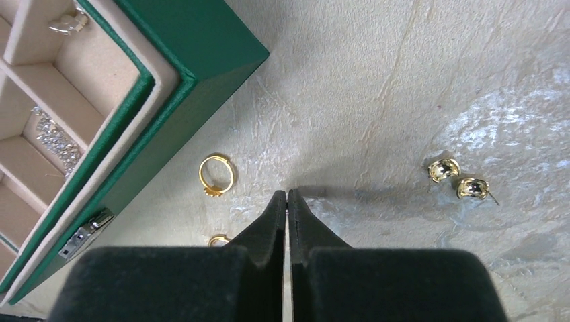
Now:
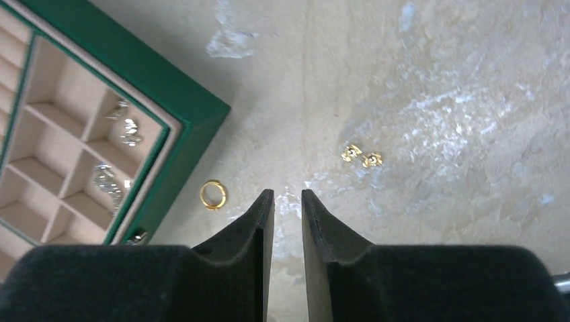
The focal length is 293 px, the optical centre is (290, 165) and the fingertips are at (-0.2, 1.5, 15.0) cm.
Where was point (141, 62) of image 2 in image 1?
out of view
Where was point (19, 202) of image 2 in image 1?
out of view
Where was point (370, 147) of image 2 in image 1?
[475, 167]
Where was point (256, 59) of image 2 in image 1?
out of view
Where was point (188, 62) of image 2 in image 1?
out of view
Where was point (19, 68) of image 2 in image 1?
out of view
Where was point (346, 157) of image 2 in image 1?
[433, 175]
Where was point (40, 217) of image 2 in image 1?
out of view
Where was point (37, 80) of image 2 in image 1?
out of view
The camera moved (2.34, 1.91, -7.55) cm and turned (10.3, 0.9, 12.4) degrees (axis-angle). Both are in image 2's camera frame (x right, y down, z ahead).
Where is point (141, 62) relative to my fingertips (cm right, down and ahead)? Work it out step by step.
In image 1: out of view, so can't triangulate
Depth ≈ 17.8 cm
Right of the camera ≈ -9.2 cm
Down from the camera ≈ -6.4 cm
From the fingertips = (right, down, depth) − fingertips = (-9.2, -6.4, 17.8) − (-0.2, 1.5, 15.0) = (-9.0, -7.9, 2.8) cm
Between the fingers? no
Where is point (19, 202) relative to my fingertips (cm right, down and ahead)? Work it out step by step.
In image 1: out of view, so can't triangulate
Depth ≈ 21.8 cm
Right of the camera ≈ -20.5 cm
Down from the camera ≈ 2.8 cm
From the fingertips = (right, down, depth) − fingertips = (-20.5, 2.8, 21.8) − (-0.2, 1.5, 15.0) = (-20.3, 1.3, 6.8) cm
Between the fingers? no
